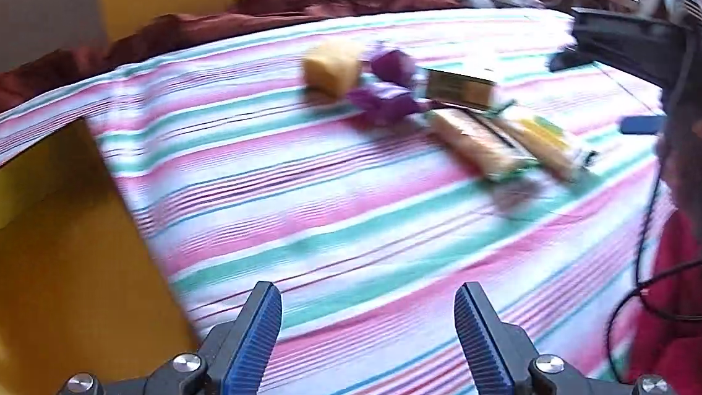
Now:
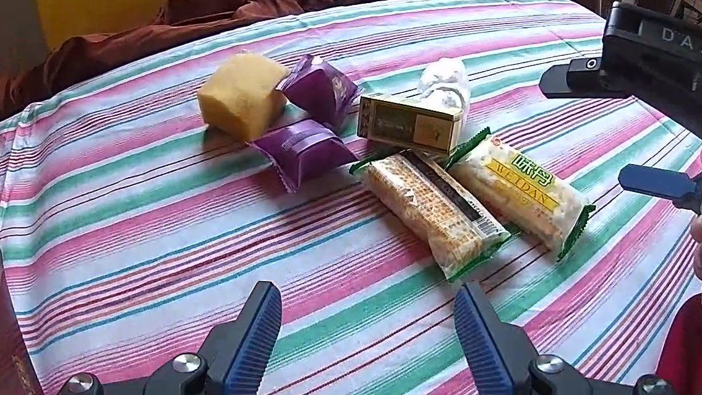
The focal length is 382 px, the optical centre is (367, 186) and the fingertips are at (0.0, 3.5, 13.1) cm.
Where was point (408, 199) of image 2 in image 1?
[464, 131]
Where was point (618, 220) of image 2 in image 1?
[615, 169]
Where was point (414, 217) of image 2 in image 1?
[469, 143]
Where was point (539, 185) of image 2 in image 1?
[555, 135]
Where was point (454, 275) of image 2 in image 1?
[499, 180]
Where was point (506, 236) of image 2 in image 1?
[534, 162]
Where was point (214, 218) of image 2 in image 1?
[320, 141]
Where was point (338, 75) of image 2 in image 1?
[405, 56]
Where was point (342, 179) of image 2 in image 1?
[413, 124]
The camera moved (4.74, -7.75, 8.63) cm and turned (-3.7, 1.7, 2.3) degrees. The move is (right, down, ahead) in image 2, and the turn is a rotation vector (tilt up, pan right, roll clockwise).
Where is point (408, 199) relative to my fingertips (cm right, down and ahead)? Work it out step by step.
Same point in image 1: (464, 131)
Lens distortion: small
With the camera's turn undone = (464, 131) rotated by (3.7, -1.7, -2.3) degrees = (450, 102)
Parallax in y = 102 - 199 = -97 px
Pixels from centre = 102 - 186 = -84 px
Depth = (focal length * move down - pixels from centre * move ahead) / parallax = (382 * (-7.75) - (-84) * 8.63) / (-97) = (-2960.5 - (-724.92)) / (-97) = -2235.58 / (-97) = 23.0 cm
Right of the camera = (x - centre x) * depth / focal length = (408 - 367) * 23.0 / 382 = 2.5 cm
Down from the camera = (y - centre y) * depth / focal length = (199 - 186) * 23.0 / 382 = 0.8 cm
Offset = (right, down, depth) - fingertips = (2.5, 0.8, 23.0) - (0.0, 3.5, 13.1) = (2.5, -2.7, 9.9) cm
Between the fingers? no
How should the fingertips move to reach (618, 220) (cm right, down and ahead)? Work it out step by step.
Same point in image 1: (615, 169)
Lens distortion: too large to triangulate
Depth by eye ≈ 25.8 cm
Right of the camera ≈ 20.3 cm
Down from the camera ≈ 2.7 cm
Offset = (right, down, depth) - fingertips = (20.3, 2.7, 25.8) - (0.0, 3.5, 13.1) = (20.3, -0.8, 12.7) cm
Between the fingers? no
